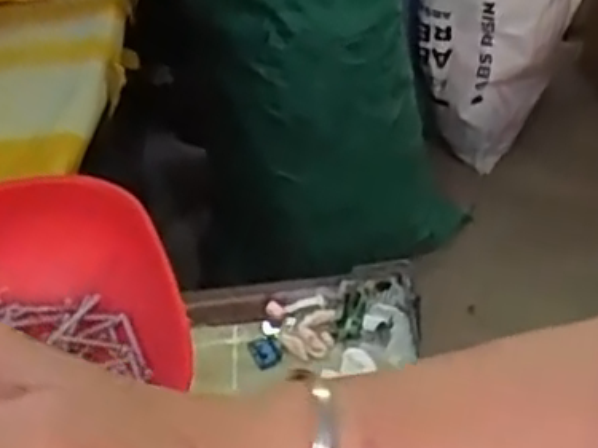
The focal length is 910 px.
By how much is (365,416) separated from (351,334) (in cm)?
26.5

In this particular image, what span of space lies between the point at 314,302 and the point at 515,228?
130.8 cm

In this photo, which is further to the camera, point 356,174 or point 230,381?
point 356,174

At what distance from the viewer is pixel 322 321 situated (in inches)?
22.36

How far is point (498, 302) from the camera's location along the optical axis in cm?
159.3

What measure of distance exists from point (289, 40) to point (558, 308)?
28.48 inches

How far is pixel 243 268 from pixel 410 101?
46.7 centimetres

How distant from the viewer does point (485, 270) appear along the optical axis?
5.526 feet

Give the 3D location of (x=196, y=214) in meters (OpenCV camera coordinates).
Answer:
(-0.193, -0.019, 1.755)

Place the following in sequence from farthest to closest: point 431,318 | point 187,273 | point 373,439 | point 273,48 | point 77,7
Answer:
point 187,273
point 431,318
point 273,48
point 77,7
point 373,439

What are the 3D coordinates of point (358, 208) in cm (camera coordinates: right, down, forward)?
(10.4, -2.8, 158.3)

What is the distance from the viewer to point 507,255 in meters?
1.744

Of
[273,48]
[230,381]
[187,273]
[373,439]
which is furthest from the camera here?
[187,273]

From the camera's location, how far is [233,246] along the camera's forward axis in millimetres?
1766

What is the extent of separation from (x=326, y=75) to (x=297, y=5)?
0.113 metres

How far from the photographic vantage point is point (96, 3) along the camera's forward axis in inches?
45.29

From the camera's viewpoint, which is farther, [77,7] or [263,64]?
[263,64]

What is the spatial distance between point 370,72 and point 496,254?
530mm

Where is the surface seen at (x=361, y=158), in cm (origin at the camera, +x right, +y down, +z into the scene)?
(10.6, -11.1, 152.7)

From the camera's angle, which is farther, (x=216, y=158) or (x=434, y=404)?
(x=216, y=158)

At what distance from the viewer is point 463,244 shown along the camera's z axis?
67.96 inches

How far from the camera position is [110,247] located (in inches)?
21.44

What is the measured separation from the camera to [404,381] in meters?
0.316
